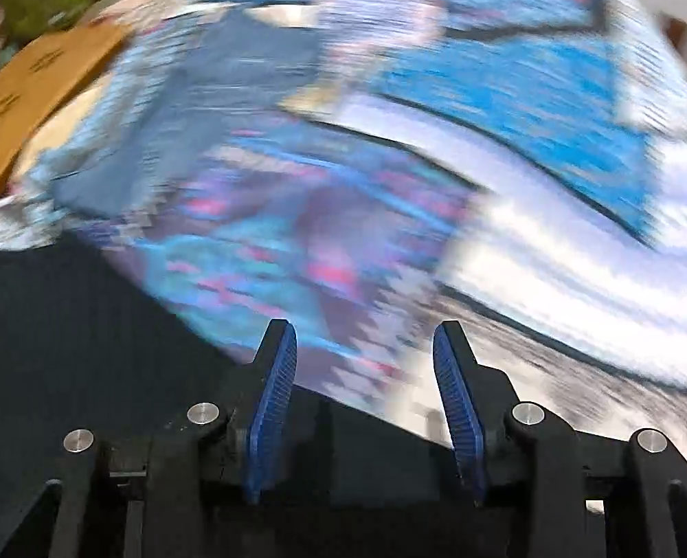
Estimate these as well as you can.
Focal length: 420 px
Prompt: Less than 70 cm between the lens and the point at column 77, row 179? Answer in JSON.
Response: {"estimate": true}

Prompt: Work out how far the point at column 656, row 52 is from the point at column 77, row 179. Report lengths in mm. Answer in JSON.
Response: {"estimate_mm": 651}

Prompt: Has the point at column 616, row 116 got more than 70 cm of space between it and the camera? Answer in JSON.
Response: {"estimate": false}

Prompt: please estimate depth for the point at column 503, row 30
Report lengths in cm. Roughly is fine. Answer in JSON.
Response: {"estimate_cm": 43}

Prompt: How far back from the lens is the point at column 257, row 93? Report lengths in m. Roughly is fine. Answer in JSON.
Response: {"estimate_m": 0.43}

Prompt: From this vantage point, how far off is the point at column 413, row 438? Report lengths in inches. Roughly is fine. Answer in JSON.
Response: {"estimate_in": 7}

